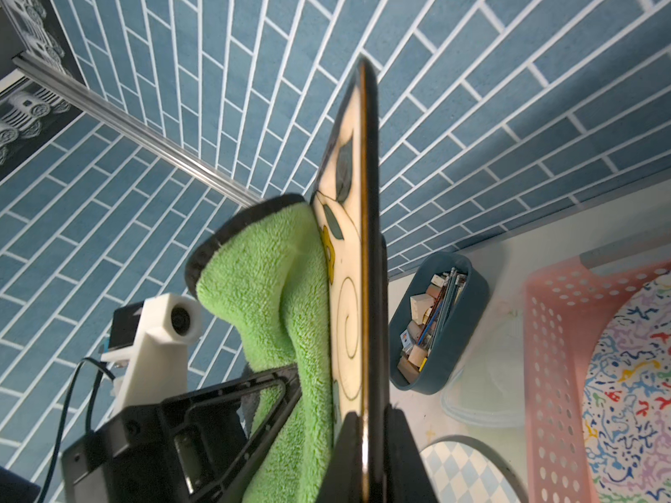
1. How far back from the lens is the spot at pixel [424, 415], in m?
0.471 m
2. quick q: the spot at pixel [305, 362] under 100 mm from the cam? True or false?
False
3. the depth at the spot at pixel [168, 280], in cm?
67.2 cm
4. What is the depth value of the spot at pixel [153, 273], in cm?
66.2 cm
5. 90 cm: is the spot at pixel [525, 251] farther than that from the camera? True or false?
False
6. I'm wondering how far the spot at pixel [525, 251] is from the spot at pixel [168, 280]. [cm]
73.1 cm
